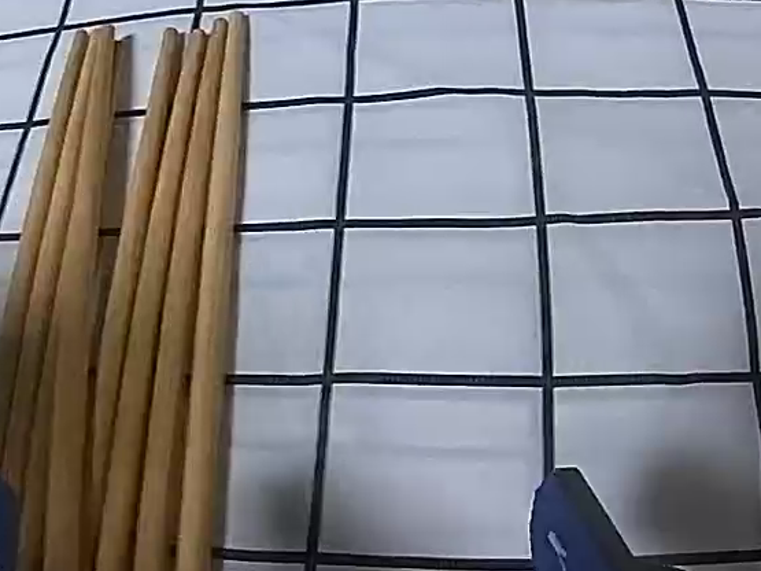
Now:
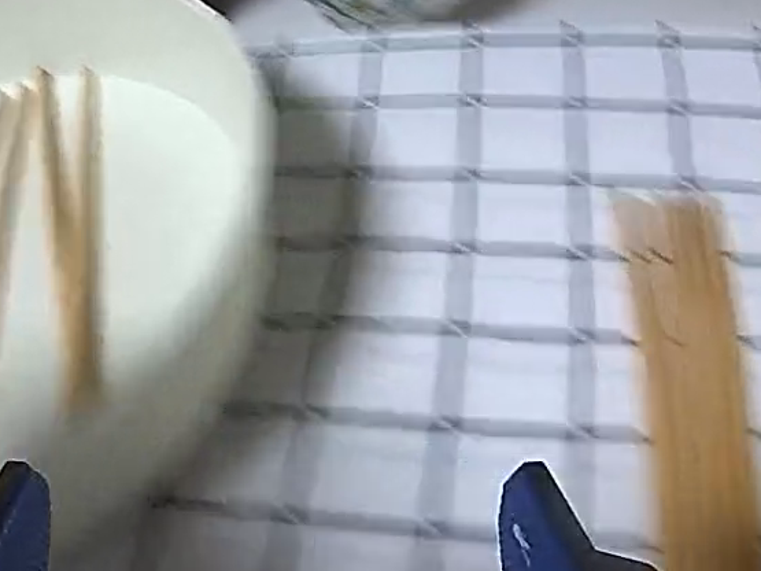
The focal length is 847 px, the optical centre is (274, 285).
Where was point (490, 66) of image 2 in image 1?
out of view
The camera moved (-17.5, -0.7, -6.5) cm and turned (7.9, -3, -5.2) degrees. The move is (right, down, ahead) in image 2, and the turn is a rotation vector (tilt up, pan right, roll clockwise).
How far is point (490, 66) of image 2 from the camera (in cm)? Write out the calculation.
Match in image 1: out of view, so can't triangulate
Estimated depth ≈ 36.7 cm
